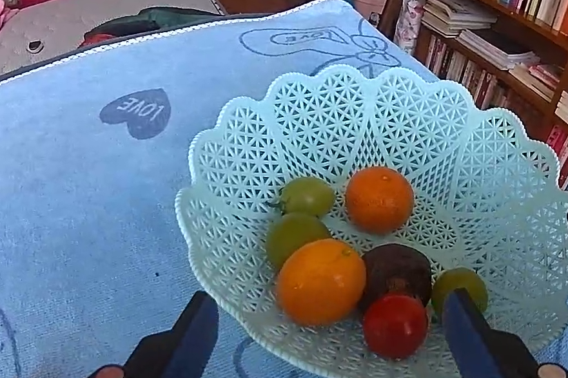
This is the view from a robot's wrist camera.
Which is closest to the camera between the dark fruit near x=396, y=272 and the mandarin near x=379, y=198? the dark fruit
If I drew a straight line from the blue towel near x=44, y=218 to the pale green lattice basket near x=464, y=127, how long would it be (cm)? ~29.5 centimeters
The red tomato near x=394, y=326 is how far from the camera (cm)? ~16.0 centimeters
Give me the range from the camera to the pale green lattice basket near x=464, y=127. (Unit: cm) ~26.4 centimeters
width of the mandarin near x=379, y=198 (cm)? ~3.9 centimeters
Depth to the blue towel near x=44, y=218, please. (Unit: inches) ~8.5 inches
